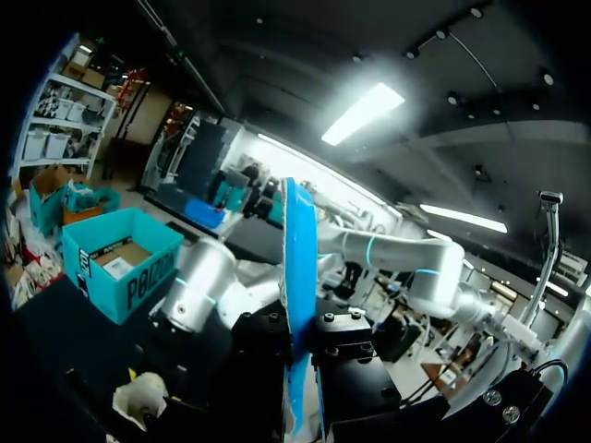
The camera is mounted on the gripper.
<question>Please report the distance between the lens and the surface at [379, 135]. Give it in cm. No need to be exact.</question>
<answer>Estimated at 306 cm.</answer>
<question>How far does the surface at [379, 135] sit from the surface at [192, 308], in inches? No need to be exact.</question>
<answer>Around 145 in, point to point.</answer>
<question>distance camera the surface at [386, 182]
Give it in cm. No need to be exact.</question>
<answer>Its depth is about 493 cm.</answer>
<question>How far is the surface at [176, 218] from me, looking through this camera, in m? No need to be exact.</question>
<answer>I'd say 1.36 m.</answer>
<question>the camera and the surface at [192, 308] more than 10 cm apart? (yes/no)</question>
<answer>Yes.</answer>
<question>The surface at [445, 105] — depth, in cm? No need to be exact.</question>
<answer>154 cm.</answer>
